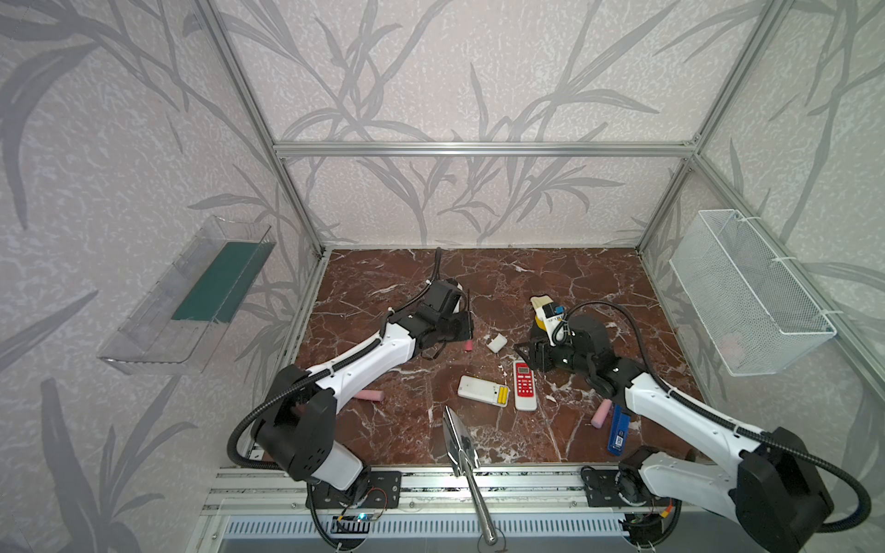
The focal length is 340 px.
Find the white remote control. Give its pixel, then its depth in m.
(497, 344), 1.002 m
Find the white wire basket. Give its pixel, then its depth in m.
(754, 309), 0.653 m
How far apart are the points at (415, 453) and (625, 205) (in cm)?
100.7
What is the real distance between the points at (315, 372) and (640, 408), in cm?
52.3
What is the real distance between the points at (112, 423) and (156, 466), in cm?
13.9
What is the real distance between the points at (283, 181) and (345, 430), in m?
0.741
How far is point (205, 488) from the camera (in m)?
0.751
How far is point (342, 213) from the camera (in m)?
1.180
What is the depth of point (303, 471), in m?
0.445
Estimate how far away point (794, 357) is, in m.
0.666
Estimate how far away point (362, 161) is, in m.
1.026
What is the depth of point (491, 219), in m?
1.211
